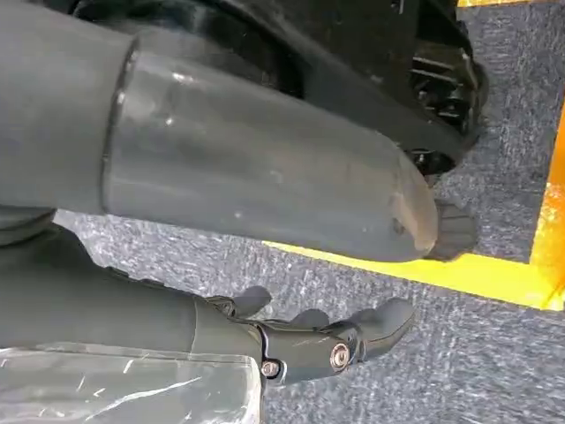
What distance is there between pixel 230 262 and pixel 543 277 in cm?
61.1

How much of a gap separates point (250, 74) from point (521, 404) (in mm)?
628

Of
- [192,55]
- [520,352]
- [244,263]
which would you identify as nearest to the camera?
[192,55]

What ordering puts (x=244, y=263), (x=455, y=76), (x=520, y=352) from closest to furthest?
(x=455, y=76), (x=520, y=352), (x=244, y=263)

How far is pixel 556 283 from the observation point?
1.820 ft

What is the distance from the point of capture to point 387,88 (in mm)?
210

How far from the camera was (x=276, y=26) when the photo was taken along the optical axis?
0.172 m

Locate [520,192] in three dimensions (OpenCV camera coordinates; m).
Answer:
(0.401, -0.034, 0.611)

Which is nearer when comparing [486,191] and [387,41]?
[387,41]

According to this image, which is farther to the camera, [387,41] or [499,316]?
[499,316]

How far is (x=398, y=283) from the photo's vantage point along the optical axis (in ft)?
2.217

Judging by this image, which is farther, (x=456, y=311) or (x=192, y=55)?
(x=456, y=311)

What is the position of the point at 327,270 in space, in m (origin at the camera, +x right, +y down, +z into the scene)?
(0.091, 0.116, 0.753)

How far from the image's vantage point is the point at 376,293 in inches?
27.25

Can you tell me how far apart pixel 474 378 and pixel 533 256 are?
0.709 feet

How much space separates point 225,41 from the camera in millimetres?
167

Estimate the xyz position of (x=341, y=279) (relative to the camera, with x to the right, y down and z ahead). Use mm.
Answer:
(115, 131, 735)

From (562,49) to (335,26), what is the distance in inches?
26.60

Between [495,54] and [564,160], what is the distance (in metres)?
0.245

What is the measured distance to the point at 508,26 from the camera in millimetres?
693

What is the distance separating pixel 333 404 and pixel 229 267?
1.188 feet

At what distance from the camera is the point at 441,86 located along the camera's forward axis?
0.252 meters

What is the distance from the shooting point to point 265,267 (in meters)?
0.828
